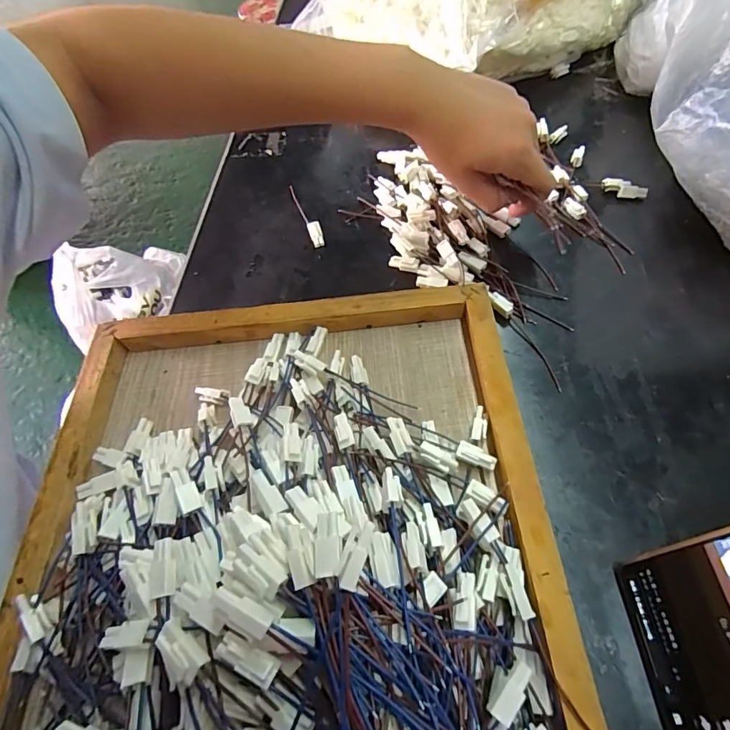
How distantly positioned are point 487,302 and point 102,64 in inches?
11.81

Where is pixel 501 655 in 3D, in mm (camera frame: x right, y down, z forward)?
(68, 143, 221)

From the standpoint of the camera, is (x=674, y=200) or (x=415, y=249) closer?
(x=415, y=249)

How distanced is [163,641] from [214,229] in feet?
1.184

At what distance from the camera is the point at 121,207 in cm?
189.6

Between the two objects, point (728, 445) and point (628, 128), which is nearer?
point (728, 445)

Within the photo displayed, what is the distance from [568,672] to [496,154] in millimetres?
322

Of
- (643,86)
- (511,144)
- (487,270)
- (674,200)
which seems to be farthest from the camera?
(643,86)

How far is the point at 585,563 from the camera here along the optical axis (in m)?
0.256

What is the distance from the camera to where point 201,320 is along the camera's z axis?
1.168 feet

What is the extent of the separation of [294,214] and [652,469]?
0.373 meters

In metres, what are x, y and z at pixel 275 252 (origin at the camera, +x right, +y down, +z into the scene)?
(-0.080, -0.104, 0.422)

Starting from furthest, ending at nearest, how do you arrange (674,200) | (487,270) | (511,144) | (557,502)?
(674,200) → (487,270) → (511,144) → (557,502)

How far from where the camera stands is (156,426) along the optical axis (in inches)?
12.98

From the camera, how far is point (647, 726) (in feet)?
0.704

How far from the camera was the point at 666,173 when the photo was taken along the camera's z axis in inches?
17.05

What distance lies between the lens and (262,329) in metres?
0.353

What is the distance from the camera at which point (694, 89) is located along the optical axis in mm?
350

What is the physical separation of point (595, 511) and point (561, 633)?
0.079 meters

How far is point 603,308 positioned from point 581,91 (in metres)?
0.281

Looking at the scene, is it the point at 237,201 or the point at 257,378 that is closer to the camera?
the point at 257,378

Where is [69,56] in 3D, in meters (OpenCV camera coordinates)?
(-0.182, -0.192, 0.293)

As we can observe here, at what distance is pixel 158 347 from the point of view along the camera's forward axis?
368 mm
